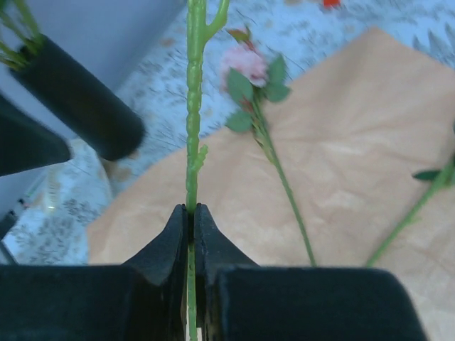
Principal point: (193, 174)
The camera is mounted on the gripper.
Question: What is the position of the black vase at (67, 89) expressed in the camera frame? Axes: x right, y down, z forward. Answer in cm.
Answer: (-17.1, -11.6, 41.6)

